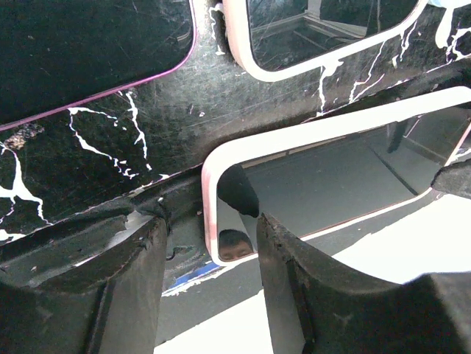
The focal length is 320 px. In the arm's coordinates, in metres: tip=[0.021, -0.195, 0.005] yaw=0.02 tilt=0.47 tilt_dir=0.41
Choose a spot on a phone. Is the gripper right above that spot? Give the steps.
Phone: at (37, 55)
Where the gripper would land: (212, 217)
Offset right in the picture ≈ -0.047 m
Offset up in the picture ≈ 0.083 m
Picture right, in the arm's axes = (cos(yaw), sin(yaw)) = (cos(0.02), sin(0.02)) = (1.000, 0.020)
Picture up, in the arm's axes = (-sin(yaw), cos(yaw)) = (-0.020, 1.000)
Move = offset right × picture right + offset up × picture up = -0.047 × (1.000, 0.020) + 0.083 × (-0.020, 1.000) = (-0.049, 0.082) m
Target = tip + move = (0.021, -0.195) + (-0.049, 0.082) = (-0.028, -0.113) m
Distance to move = √((-0.049)² + 0.082²) = 0.096 m
Lined up (within 0.02 m)? 0.096 ≥ 0.02, so no
